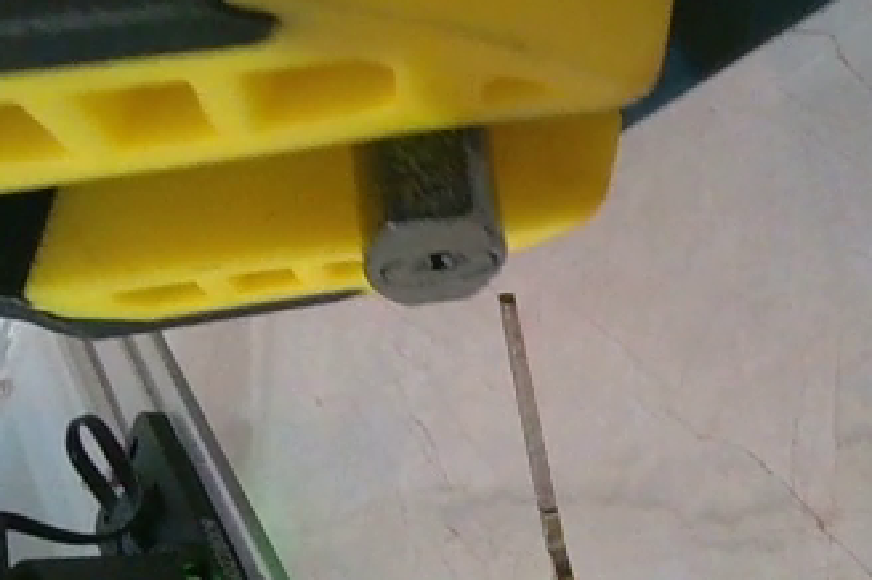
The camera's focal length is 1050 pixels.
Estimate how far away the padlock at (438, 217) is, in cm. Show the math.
Physical span: about 1.0 cm
Opposite edges: (378, 224), (494, 211)
Span in the image = sqrt((494 - 378)^2 + (224 - 211)^2) = 117 px
Depth = focal length * physical span / span in the image = 1050 * 1.0 / 117 = 9.0 cm
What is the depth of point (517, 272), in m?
0.291
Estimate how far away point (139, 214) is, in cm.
11.0
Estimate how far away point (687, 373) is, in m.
0.243
